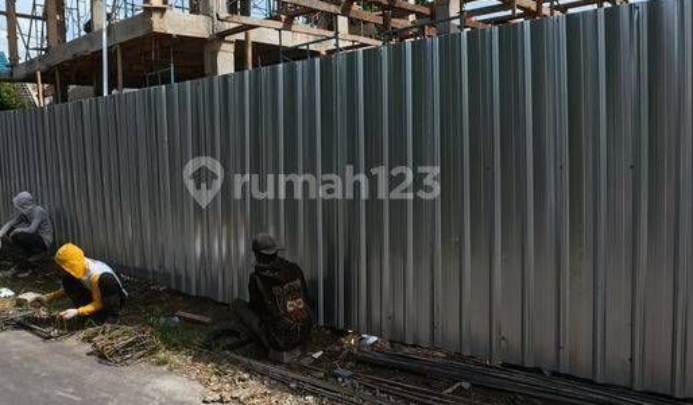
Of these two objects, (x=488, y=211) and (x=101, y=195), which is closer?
(x=488, y=211)

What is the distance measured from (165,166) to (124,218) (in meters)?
1.14

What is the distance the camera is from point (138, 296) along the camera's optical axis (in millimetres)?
6480

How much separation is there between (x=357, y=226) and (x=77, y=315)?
120 inches

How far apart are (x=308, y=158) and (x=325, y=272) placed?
3.16 feet

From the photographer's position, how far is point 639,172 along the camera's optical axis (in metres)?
3.28

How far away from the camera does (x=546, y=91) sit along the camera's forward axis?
350 centimetres

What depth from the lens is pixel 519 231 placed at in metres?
3.70

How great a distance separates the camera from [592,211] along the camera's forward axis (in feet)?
11.3

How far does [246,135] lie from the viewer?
5.28m

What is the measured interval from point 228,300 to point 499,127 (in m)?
3.26

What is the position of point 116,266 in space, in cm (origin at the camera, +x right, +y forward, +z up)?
(-291, 708, -81)

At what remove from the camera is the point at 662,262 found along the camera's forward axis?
328cm

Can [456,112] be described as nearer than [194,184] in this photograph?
Yes

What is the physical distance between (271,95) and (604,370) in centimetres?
329

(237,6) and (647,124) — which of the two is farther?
(237,6)

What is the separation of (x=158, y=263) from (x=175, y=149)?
4.56 feet

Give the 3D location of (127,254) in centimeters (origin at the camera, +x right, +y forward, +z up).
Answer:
(-270, 690, -64)

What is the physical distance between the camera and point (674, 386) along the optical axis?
10.9 ft

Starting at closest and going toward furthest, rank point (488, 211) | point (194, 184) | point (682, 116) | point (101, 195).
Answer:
point (682, 116)
point (488, 211)
point (194, 184)
point (101, 195)

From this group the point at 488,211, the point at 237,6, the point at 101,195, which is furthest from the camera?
the point at 237,6

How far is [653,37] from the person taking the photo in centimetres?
316

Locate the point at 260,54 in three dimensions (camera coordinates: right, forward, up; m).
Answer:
(-2.13, 13.96, 3.67)
